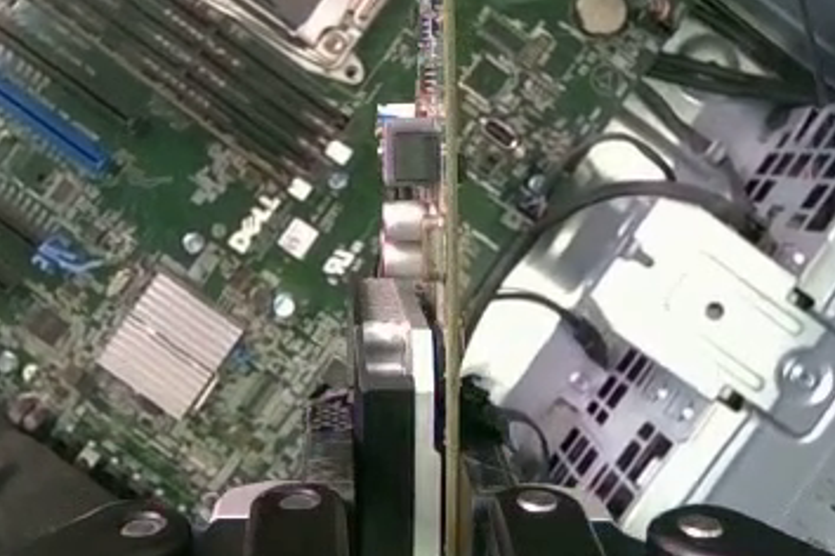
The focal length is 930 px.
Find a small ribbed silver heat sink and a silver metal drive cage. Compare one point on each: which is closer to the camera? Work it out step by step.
Small ribbed silver heat sink: pixel (171, 342), depth: about 36.6 cm
Silver metal drive cage: pixel (739, 333), depth: about 29.7 cm
Depths: 29.7 < 36.6
Closer: silver metal drive cage
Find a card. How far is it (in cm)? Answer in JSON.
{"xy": [399, 356], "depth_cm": 13.9}
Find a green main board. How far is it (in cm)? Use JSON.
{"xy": [194, 130], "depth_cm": 37.2}
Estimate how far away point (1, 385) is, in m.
0.370
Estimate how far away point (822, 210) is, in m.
0.315
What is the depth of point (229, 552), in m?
0.103
